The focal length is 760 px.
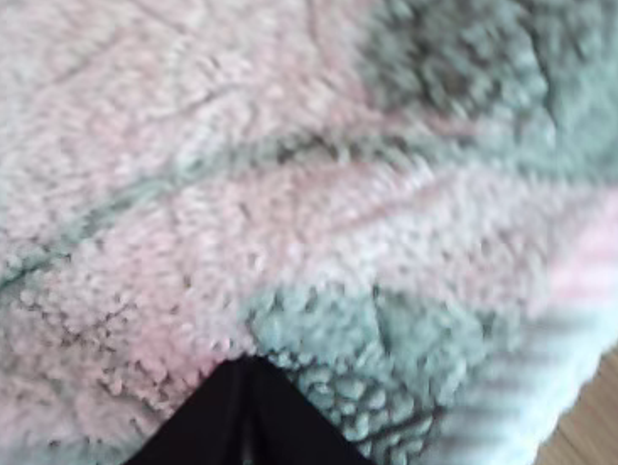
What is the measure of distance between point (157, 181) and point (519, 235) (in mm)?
57

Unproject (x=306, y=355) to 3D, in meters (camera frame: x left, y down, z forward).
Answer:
(0.000, 0.020, 0.123)

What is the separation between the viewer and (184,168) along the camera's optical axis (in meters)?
0.123

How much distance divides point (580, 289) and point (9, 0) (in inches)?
3.98

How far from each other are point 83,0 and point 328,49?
0.041 meters

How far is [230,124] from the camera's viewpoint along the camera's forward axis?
0.121 m

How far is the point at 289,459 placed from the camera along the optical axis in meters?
0.094

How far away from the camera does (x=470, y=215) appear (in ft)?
0.387

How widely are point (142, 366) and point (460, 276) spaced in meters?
0.054

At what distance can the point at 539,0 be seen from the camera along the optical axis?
11.1 cm

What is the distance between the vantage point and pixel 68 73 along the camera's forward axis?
0.403 feet

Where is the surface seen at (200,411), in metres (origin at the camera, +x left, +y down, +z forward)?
(0.015, 0.025, 0.107)

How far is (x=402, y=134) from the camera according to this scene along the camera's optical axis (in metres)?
0.117

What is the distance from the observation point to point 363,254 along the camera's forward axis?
0.120 m

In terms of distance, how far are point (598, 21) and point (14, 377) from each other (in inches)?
4.30

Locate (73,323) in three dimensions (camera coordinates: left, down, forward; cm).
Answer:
(4.1, 1.6, 12.9)

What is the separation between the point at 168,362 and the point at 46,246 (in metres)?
0.029

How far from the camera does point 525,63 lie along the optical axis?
0.112 meters
